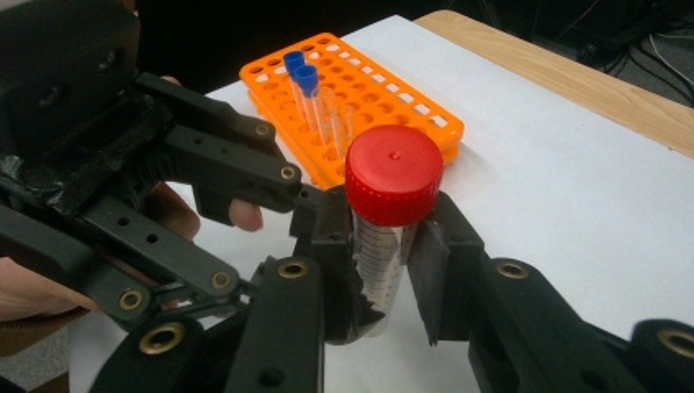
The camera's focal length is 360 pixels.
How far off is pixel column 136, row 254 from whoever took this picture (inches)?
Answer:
3.9
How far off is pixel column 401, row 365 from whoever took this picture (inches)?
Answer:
8.9
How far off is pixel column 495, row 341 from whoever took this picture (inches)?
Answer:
2.7
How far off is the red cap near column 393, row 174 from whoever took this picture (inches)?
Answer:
3.0
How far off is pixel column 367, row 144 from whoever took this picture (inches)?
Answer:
3.2
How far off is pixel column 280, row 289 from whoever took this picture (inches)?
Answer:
2.6
